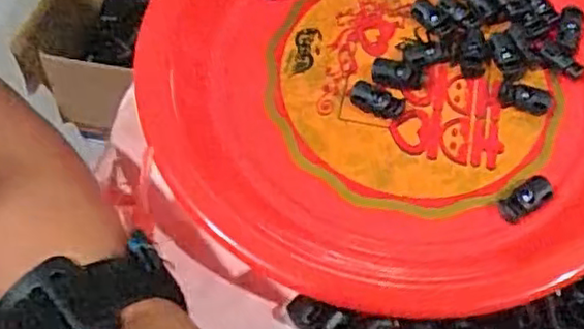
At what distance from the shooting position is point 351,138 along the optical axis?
32.9 centimetres

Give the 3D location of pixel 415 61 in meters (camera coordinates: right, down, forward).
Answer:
(0.064, -0.053, 0.343)

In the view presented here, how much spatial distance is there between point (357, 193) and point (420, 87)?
66mm

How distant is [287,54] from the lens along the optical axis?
35.1 centimetres

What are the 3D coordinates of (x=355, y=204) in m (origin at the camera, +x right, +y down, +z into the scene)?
(0.029, 0.018, 0.314)

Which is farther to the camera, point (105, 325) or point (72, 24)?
point (72, 24)

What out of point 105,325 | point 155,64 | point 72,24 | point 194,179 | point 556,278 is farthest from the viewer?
point 72,24

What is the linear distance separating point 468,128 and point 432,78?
0.109 feet

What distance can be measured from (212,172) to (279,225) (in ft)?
0.123

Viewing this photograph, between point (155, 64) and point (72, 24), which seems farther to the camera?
point (72, 24)

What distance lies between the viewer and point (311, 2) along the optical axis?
0.368 metres

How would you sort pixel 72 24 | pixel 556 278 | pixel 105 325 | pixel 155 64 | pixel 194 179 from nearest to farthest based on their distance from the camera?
pixel 105 325
pixel 556 278
pixel 194 179
pixel 155 64
pixel 72 24

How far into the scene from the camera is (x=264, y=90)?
1.115 feet

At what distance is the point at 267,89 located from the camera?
34.1 centimetres

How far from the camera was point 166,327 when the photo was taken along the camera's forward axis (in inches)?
9.03

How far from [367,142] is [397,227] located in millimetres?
46

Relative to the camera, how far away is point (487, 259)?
0.287m

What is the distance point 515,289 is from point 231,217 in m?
0.122

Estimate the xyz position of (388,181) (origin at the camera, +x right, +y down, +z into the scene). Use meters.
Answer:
(0.046, 0.008, 0.319)

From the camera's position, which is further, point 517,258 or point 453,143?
point 453,143

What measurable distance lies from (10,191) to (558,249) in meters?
0.213

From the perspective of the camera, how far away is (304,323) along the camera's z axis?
0.947 ft

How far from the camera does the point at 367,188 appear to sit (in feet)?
1.045
